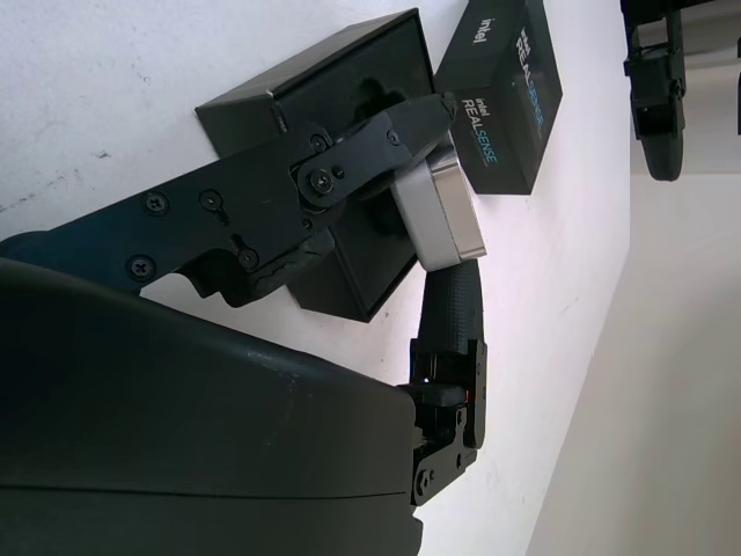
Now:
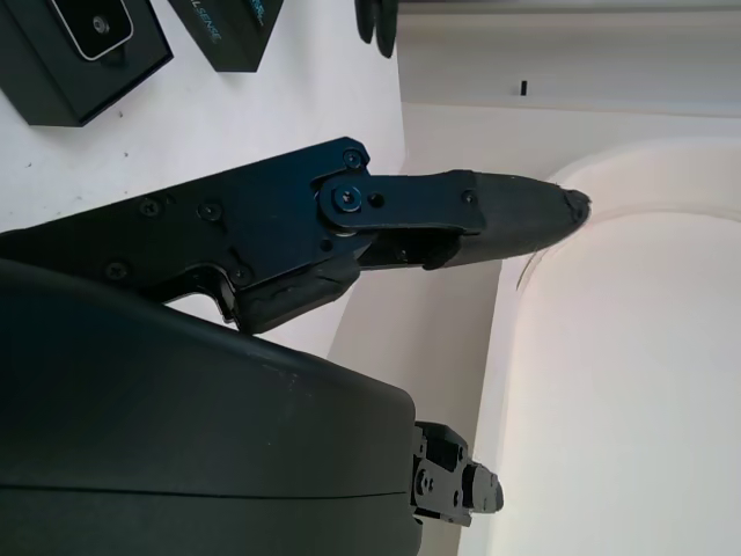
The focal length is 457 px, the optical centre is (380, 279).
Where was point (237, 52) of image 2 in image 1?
[511, 168]
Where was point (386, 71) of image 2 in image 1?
[620, 149]
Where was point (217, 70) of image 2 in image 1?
[477, 192]
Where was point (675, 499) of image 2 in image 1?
out of view
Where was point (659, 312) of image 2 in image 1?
out of view
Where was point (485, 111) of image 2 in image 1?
[720, 174]
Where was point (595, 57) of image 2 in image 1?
out of view
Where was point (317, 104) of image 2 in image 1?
[560, 204]
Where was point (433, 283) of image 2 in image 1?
[668, 393]
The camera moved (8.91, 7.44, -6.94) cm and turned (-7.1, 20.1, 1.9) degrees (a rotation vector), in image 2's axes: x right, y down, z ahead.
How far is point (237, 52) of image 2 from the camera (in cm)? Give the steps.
In image 1: (511, 168)
Lens distortion: small
With the camera's turn undone = (511, 168) rotated by (7.1, -20.1, -1.9) degrees = (344, 109)
Disparity in x = 344 - 237 = 107 px
Pixels from centre = 344 - 380 = -36 px
Depth = (focal length * move right - pixels from centre * move ahead) / disparity = (457 * 8.91 - (-36) * (-6.94)) / 107 = (4071.87 - 249.84) / 107 = 3822.03 / 107 = 35.7 cm
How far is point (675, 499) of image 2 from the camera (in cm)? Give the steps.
In image 1: out of view, so can't triangulate
Estimated depth ≈ 69.0 cm
